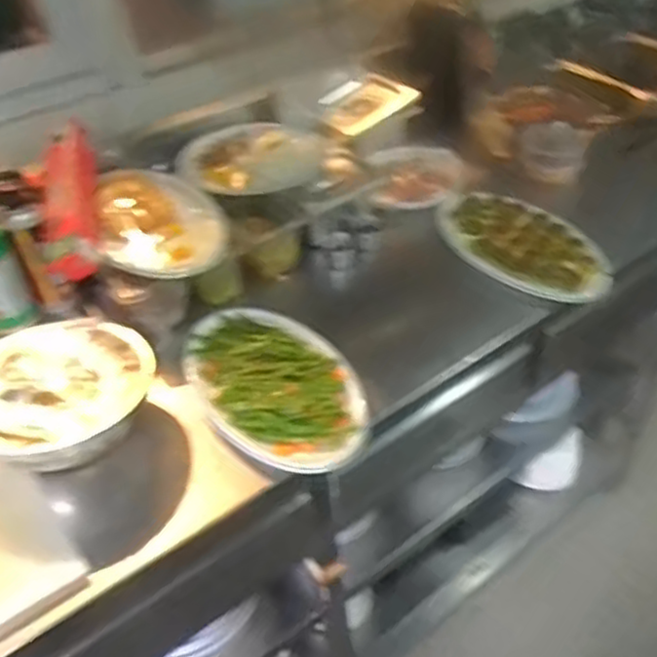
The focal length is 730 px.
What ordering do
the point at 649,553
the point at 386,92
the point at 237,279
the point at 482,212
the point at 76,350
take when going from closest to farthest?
the point at 76,350 < the point at 237,279 < the point at 482,212 < the point at 386,92 < the point at 649,553

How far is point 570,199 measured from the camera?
1356 millimetres

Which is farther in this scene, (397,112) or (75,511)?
(397,112)

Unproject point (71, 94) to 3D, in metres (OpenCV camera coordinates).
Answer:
(-0.452, -0.415, 1.344)

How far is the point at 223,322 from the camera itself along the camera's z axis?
1080mm

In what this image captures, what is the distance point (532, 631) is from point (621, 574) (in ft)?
0.872

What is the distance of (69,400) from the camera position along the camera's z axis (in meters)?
0.942

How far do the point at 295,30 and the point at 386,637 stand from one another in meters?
1.278

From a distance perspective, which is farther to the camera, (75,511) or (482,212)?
(482,212)

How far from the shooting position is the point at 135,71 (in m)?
1.360

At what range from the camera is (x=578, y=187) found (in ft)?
4.420

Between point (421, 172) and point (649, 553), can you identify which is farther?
point (649, 553)

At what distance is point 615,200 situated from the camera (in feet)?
4.377

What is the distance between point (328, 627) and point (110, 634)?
0.550 meters

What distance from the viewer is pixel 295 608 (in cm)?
122.6

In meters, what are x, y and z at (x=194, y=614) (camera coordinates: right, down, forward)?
(-0.174, 0.378, 0.968)

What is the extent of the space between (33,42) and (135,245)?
0.460 m

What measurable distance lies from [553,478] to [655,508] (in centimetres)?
32.8

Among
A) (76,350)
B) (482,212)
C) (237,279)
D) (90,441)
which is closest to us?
(90,441)

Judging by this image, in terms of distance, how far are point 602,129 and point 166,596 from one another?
1.264m

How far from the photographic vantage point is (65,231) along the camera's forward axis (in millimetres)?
1084

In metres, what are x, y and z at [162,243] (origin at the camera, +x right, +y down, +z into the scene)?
(-0.241, -0.124, 1.095)

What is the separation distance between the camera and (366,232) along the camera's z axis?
4.030 feet
